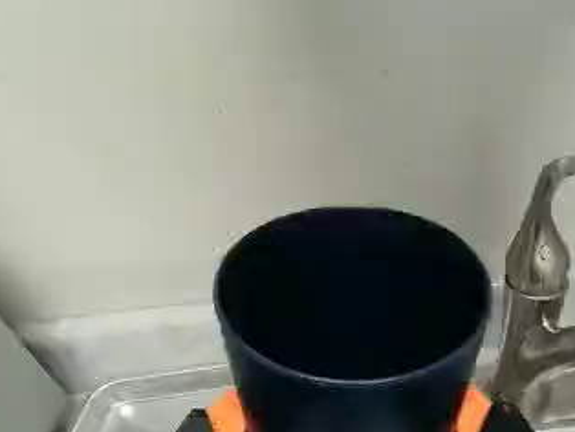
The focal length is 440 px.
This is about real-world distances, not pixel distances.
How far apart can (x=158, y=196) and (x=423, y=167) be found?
24.5cm

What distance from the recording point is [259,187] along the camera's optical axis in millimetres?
423

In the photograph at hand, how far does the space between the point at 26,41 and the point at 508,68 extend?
14.49 inches

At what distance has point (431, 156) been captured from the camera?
0.394 metres

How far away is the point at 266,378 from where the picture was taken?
0.300 ft

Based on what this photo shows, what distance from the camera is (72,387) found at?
0.523 metres

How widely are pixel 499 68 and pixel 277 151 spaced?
7.54 inches

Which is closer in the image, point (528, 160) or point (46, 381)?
point (528, 160)

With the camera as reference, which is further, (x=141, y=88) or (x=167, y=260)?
(x=167, y=260)

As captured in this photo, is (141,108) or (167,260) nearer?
(141,108)

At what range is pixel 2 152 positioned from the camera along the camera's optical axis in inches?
16.97

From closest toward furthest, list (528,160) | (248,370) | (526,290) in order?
(248,370) → (526,290) → (528,160)

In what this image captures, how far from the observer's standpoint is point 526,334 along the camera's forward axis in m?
0.325

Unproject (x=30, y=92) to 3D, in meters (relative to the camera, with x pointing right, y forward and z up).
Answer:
(-0.202, 0.404, 0.093)

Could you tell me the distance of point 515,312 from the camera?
327 millimetres

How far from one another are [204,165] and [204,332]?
18.2cm

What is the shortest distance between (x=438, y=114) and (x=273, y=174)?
15.1 centimetres

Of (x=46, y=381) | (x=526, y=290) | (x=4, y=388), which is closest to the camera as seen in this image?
(x=526, y=290)

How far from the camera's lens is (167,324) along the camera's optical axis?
0.485 m

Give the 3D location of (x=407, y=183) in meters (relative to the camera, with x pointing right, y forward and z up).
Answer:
(0.111, 0.407, 0.029)

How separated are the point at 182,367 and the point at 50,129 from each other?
269mm

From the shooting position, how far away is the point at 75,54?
0.386m

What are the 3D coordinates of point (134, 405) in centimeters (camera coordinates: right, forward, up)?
(-17.8, 50.1, -21.9)
